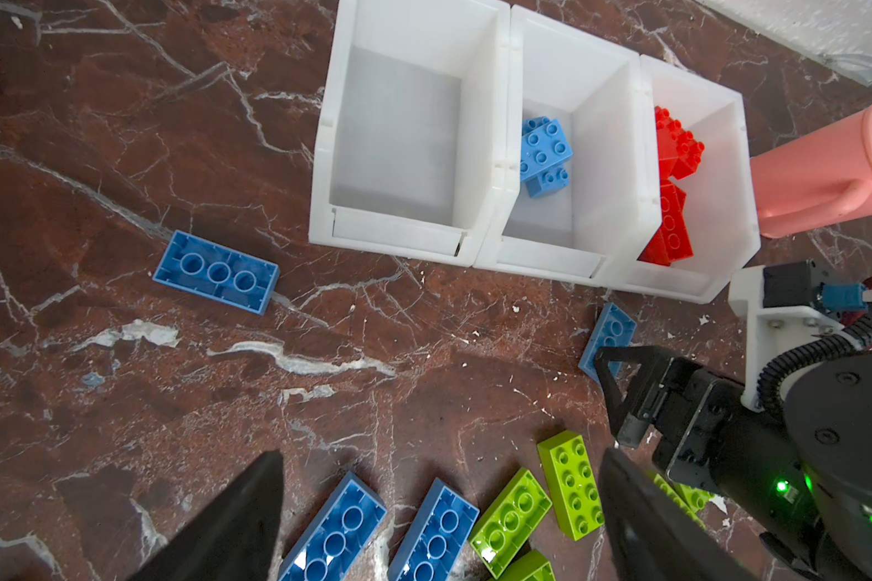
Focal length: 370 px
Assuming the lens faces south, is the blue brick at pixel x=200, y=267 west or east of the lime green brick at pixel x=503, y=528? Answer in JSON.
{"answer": "east"}
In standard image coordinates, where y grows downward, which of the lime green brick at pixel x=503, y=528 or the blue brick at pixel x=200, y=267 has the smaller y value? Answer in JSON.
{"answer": "the blue brick"}
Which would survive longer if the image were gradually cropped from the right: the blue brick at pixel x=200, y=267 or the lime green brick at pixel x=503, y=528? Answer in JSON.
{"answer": "the blue brick"}
